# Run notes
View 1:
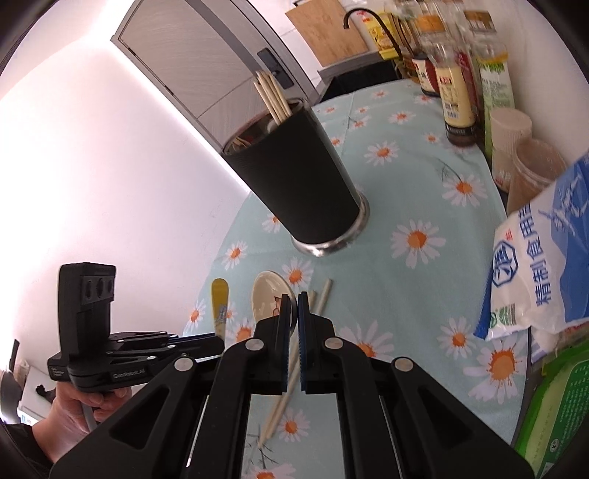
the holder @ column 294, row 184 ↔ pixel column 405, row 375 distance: 187 mm
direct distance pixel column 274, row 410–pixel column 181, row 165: 1632 mm
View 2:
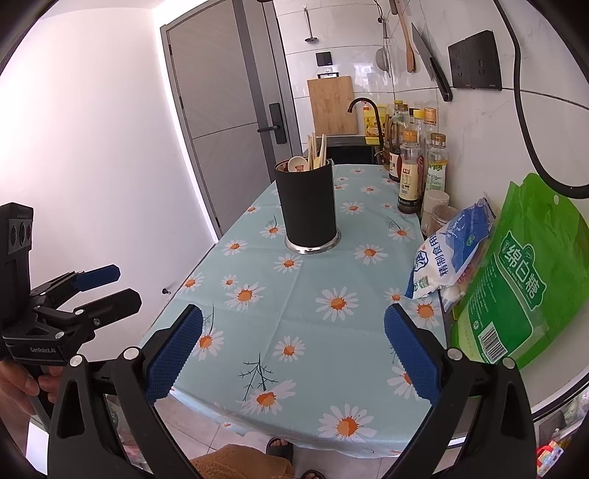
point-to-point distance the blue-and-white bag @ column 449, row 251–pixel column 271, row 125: 1361 mm
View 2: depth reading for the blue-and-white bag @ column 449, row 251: 280 mm
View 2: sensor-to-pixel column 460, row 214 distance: 280 mm
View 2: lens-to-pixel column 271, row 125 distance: 1330 mm
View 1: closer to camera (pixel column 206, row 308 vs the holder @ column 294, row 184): the holder @ column 294, row 184
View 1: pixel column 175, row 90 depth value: 1150 mm
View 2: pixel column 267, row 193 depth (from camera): 738 mm
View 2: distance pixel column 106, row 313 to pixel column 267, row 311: 255 mm
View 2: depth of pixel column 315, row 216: 404 mm
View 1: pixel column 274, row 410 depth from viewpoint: 191 mm
